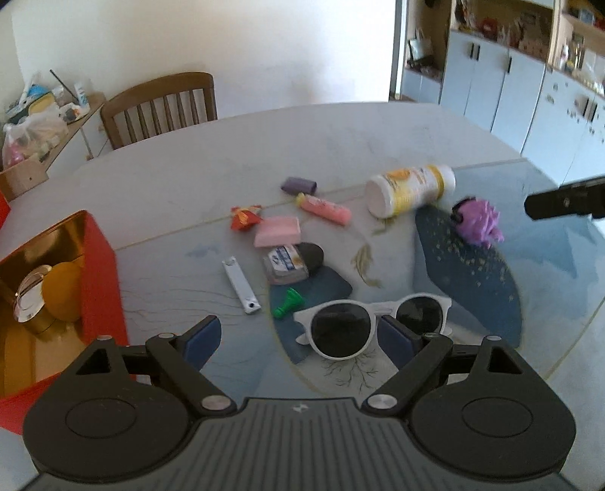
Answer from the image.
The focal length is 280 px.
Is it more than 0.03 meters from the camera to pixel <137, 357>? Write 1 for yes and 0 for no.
1

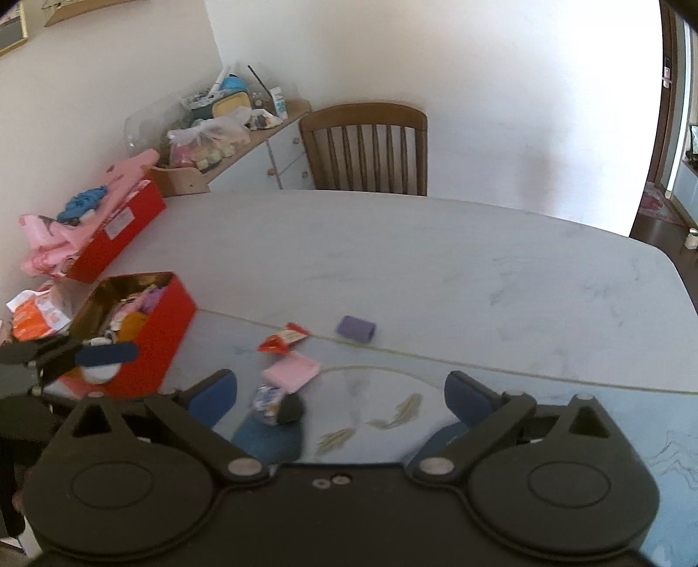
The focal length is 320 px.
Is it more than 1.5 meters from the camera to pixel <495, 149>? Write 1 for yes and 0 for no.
0

